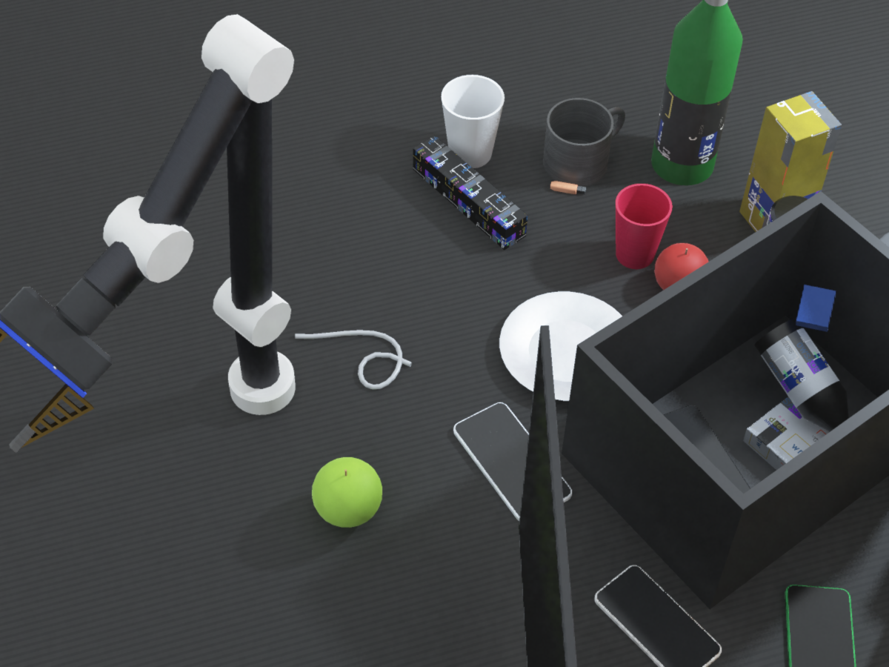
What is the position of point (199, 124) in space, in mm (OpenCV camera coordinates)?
(-238, -203, 1498)

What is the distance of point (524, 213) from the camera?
80.07 inches

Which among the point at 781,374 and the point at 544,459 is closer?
the point at 544,459

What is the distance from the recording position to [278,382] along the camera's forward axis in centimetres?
187.4

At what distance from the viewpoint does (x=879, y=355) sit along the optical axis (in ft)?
6.131

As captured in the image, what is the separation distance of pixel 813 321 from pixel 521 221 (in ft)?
1.379

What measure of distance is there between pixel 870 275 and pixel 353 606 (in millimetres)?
714

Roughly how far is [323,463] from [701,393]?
1.562 feet

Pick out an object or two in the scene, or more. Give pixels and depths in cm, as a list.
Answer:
- plug (567, 187): 210.8 cm

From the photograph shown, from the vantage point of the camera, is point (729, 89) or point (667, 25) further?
point (667, 25)

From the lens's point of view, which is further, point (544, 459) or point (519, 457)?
point (519, 457)

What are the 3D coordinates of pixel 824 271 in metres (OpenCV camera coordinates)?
(0.463, -0.075, 1.876)

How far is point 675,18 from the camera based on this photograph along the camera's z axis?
2.334 meters

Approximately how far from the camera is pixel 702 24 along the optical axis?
75.90 inches

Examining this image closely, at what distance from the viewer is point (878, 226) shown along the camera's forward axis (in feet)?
6.853

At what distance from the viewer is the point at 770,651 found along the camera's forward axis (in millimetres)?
1708

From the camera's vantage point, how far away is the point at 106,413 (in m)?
1.884

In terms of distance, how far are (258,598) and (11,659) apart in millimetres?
276
